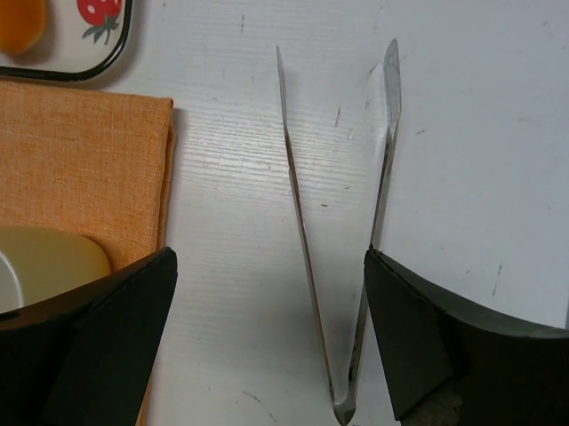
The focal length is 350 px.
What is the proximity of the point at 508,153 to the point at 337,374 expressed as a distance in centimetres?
21.4

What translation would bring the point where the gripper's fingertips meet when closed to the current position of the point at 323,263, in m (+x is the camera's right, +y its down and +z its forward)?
(0.036, 0.018, 0.119)

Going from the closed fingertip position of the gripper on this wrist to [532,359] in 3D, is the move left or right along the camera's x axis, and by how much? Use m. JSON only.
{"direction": "right", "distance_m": 0.042}

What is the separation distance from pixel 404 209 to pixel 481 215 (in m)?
0.059

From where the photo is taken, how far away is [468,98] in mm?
262

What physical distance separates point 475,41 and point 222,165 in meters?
0.214

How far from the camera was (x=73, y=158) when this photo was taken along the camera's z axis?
26.4 centimetres

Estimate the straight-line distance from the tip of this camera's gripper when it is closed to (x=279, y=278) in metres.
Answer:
0.124

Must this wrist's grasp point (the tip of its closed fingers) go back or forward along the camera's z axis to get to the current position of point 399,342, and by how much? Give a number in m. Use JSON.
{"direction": "back", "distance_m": 0.043}

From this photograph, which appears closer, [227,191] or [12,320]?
[12,320]

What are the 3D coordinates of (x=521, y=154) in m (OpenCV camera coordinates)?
(0.179, -0.048, 0.261)

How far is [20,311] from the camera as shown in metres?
0.082

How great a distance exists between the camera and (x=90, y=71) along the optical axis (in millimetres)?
255

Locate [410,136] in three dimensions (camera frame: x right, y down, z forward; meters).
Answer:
(0.096, -0.063, 0.264)

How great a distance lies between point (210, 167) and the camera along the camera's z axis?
0.891ft

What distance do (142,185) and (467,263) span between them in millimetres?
250

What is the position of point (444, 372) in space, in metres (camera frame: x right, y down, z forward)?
(0.035, 0.034, 0.076)

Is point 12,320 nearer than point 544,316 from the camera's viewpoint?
Yes

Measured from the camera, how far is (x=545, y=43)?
0.850 ft

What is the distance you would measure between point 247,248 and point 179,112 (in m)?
0.120

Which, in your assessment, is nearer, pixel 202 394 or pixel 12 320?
pixel 12 320

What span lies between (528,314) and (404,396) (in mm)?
219

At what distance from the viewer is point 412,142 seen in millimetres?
264

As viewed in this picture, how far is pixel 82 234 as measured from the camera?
0.270 meters

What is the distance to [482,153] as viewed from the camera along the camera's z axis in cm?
26.2
